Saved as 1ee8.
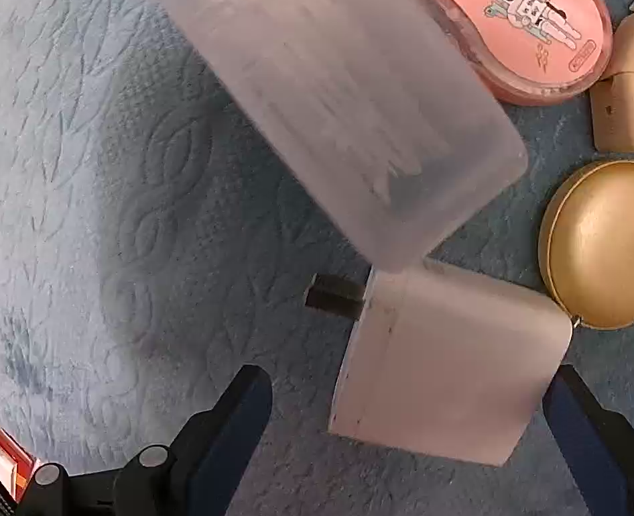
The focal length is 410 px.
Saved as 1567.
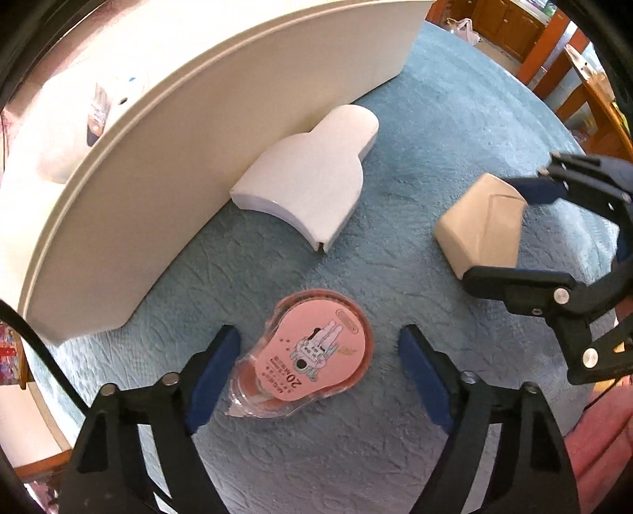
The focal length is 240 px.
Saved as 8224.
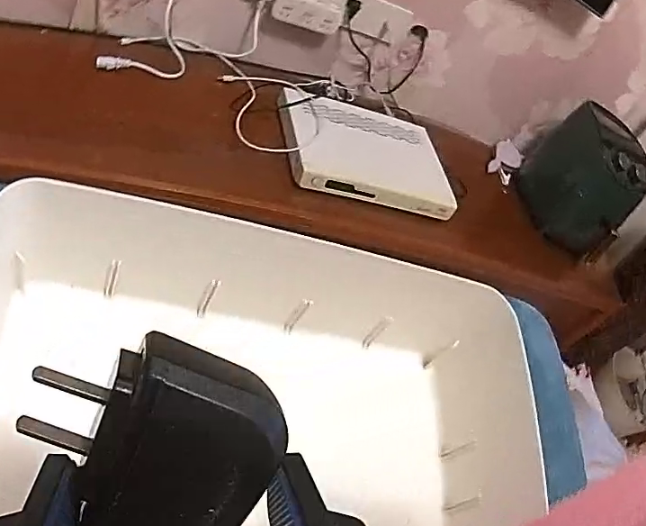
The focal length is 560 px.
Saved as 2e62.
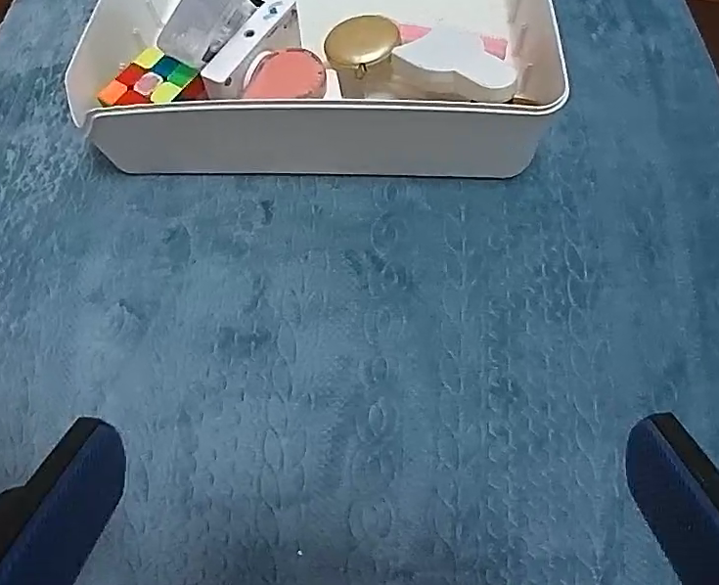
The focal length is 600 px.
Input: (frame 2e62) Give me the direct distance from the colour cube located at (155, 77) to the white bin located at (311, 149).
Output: around 12.1cm
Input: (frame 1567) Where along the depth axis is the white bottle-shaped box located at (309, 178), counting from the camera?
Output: around 11.3cm
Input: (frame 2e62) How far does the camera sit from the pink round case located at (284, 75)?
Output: around 37.0cm
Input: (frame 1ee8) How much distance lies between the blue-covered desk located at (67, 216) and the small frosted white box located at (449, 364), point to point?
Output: around 14.1cm
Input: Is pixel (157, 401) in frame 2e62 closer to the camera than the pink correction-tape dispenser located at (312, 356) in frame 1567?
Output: no
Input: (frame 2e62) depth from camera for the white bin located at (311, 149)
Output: around 36.0cm
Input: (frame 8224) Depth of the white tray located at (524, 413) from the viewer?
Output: around 31.0cm
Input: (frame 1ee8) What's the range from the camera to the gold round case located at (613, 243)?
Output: around 9.6cm
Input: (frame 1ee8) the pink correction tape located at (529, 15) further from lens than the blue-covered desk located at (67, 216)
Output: no
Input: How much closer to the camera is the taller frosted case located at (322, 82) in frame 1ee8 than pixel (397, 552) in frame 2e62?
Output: 23.8cm
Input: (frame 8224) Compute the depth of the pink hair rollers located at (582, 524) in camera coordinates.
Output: around 14.1cm
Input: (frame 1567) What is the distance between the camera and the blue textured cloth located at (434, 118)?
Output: around 14.0cm
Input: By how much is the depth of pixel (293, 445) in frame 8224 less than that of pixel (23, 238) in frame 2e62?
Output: 7.2cm
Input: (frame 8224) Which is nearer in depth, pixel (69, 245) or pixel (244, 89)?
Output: pixel (69, 245)
